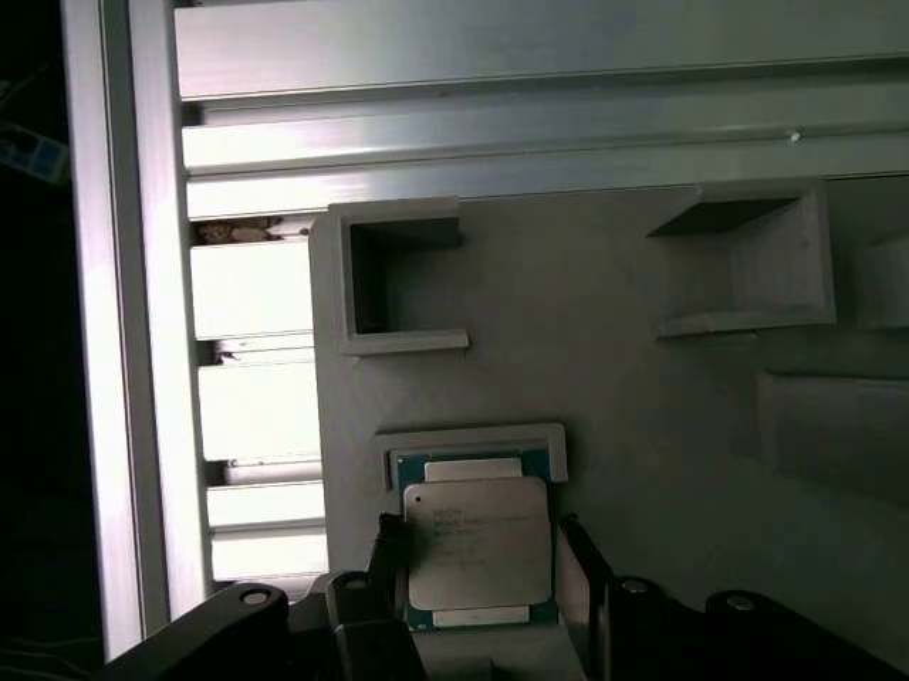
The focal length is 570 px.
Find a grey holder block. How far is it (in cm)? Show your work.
Position in the image: (749, 247)
Edges: (672, 262), (829, 248)
Apparent span = sqrt((829 - 672)**2 + (262 - 248)**2) = 158 px
Actual span ~ 4.6 cm
Distance = focal length * actual span / apparent span = 570 * 4.6 / 158 = 16.6 cm
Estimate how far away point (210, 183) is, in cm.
18.5
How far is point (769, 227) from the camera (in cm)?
15.7
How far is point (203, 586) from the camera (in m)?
0.185
